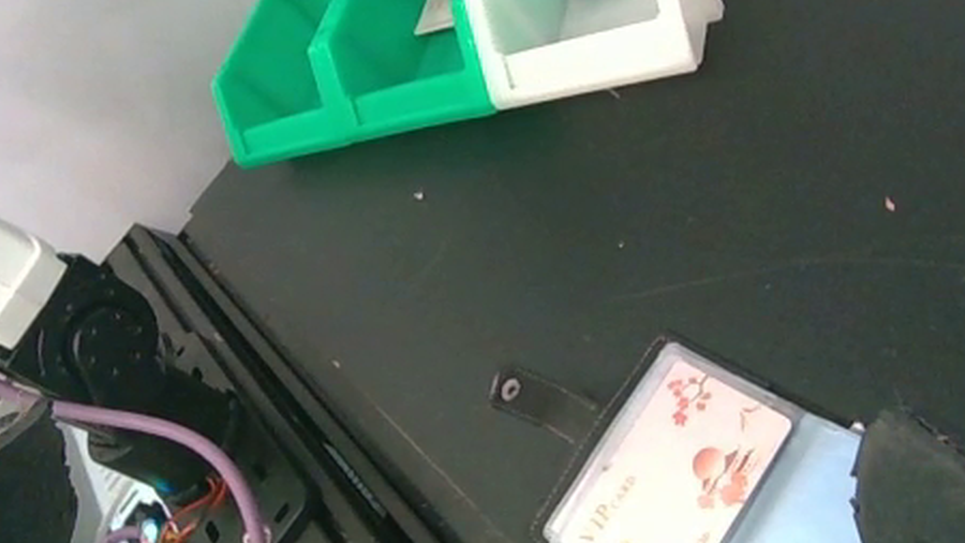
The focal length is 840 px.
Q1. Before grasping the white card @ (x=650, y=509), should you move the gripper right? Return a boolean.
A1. True

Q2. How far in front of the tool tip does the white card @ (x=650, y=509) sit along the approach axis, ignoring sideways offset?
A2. 153 mm.

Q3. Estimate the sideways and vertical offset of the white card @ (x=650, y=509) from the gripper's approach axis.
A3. 73 mm to the right / 180 mm down.

